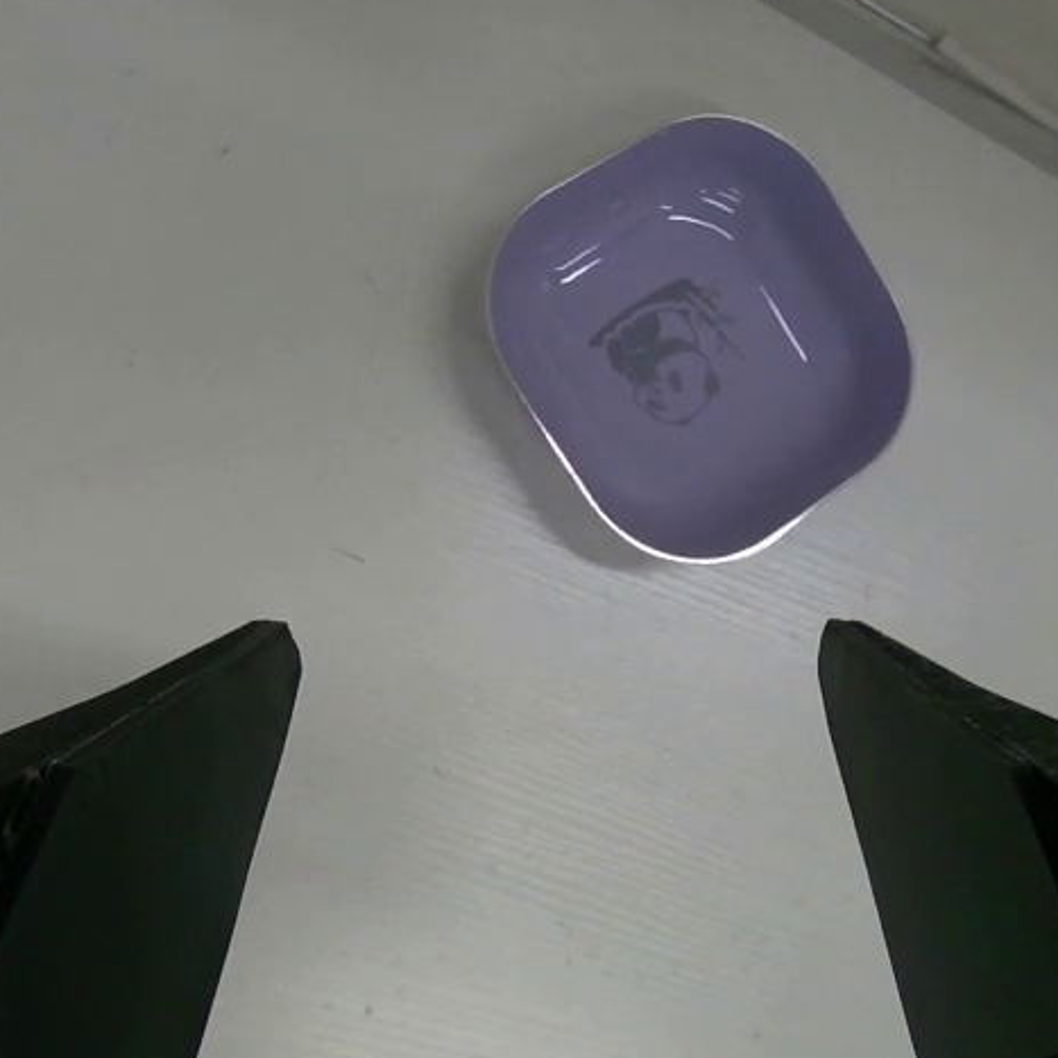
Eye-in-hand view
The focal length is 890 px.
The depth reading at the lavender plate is 13.6 inches.
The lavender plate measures 5.4 inches across.
